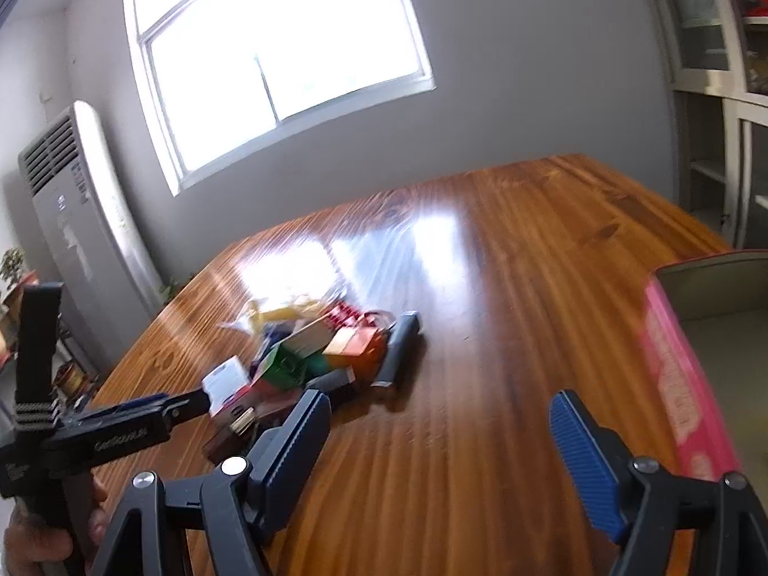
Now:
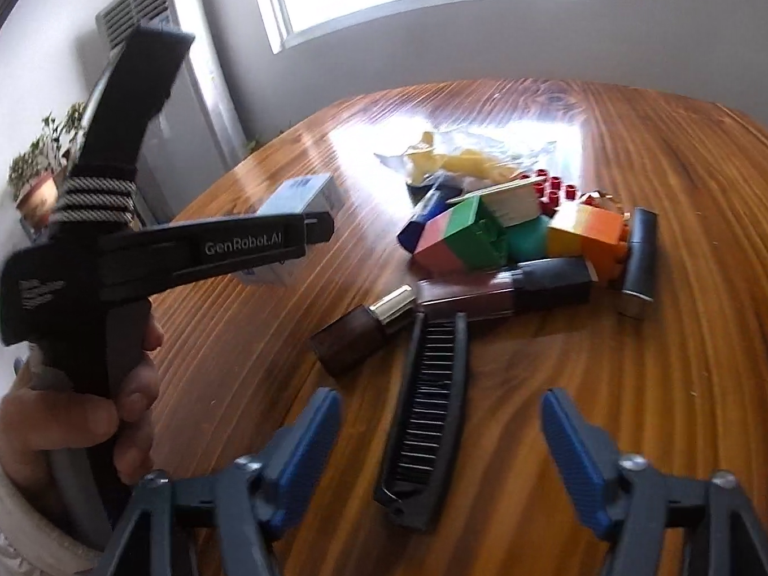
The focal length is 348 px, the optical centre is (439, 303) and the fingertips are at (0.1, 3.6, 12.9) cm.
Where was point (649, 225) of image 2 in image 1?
[407, 325]
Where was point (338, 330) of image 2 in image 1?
[214, 440]
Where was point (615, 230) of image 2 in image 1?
[365, 343]
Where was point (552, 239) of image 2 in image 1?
[330, 359]
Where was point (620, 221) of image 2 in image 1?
[372, 333]
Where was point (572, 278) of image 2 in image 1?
[337, 384]
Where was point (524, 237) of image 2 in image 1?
[319, 359]
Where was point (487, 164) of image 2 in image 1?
[301, 311]
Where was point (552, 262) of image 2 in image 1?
[330, 374]
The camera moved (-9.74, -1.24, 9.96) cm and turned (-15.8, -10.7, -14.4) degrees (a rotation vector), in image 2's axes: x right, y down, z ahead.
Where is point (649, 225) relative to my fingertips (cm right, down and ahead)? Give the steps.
Match in image 1: (407, 325)
Lens distortion: too large to triangulate
Depth: about 18.2 cm
Right of the camera: about 12.9 cm
Down from the camera: about -4.8 cm
Offset = (right, down, depth) - fingertips = (12.9, -4.8, 18.2) - (0.1, 3.6, 12.9) = (12.8, -8.4, 5.3) cm
Would the fingertips close on that exact spot? no
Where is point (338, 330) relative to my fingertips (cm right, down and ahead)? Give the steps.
Match in image 1: (214, 440)
Lens distortion: too large to triangulate
Depth: about 16.6 cm
Right of the camera: about -5.0 cm
Down from the camera: about 1.3 cm
Offset = (right, down, depth) - fingertips = (-5.0, 1.3, 16.6) - (0.1, 3.6, 12.9) = (-5.1, -2.3, 3.7) cm
Would the fingertips close on that exact spot? no
